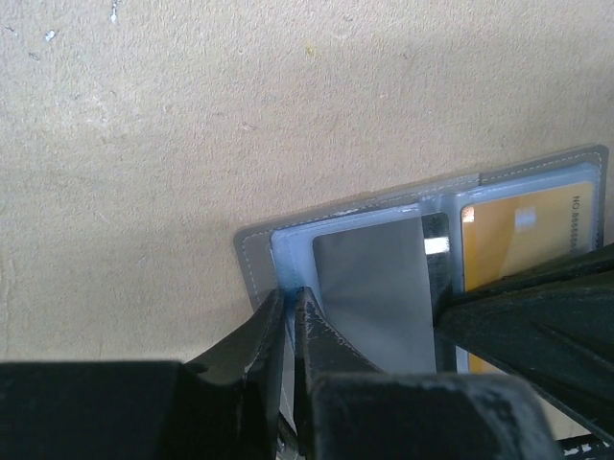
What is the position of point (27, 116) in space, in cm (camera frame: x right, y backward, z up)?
(-9.2, -11.9, 3.8)

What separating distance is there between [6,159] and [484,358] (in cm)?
18.7

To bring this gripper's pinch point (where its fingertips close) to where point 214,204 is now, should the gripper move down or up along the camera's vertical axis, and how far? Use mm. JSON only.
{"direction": "up", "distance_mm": 35}

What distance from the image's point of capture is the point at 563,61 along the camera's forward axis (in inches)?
5.75

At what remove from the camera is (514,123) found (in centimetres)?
15.0

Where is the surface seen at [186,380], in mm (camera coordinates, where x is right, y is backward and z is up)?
(-12, -35, -14)

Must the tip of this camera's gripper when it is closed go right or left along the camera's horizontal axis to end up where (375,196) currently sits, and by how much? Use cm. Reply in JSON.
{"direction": "right", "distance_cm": 3.4}

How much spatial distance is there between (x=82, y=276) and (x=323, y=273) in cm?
9.1

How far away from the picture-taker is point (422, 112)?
142mm

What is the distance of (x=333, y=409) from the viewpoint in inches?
1.22

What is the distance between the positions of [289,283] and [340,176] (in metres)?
0.047

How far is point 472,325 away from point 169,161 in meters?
0.130

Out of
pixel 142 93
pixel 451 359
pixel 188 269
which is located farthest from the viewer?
pixel 451 359

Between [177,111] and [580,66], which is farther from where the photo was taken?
[580,66]

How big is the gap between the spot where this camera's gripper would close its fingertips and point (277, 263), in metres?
0.014

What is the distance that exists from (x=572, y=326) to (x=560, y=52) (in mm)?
105

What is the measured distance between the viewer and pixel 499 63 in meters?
0.142

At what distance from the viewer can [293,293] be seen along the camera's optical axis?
0.493 feet

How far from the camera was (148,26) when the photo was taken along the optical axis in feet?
0.386

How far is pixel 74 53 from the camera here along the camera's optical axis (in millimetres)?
116

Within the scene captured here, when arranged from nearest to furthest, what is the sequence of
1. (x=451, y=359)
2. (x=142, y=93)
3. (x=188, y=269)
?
(x=142, y=93) → (x=188, y=269) → (x=451, y=359)

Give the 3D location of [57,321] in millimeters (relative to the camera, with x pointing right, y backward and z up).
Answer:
(-97, -141, -34)

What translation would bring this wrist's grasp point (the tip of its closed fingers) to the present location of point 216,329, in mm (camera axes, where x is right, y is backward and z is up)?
(-31, -6, -15)

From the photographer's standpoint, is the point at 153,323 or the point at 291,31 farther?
the point at 153,323

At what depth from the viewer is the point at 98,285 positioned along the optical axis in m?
0.140

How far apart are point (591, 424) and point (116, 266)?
0.578 ft

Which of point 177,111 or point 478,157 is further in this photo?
point 478,157
